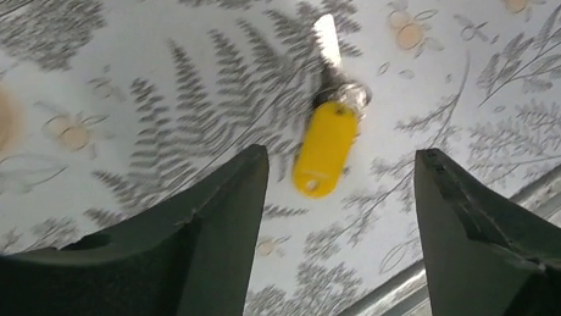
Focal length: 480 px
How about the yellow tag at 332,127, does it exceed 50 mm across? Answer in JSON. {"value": false}
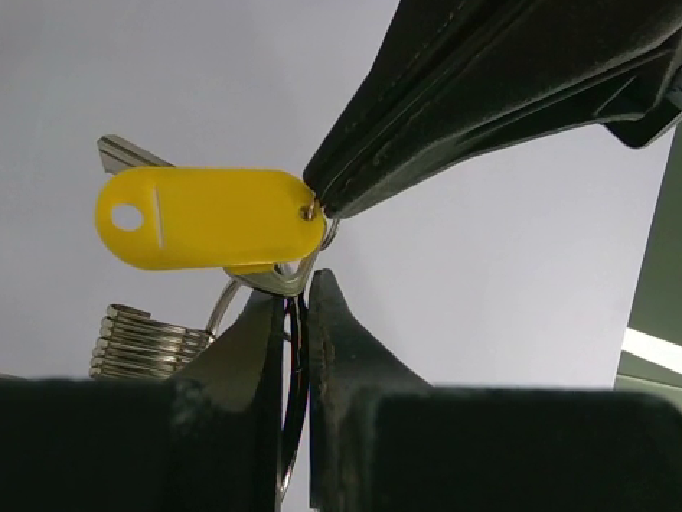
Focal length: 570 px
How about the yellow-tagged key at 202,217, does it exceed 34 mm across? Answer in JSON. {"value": false}
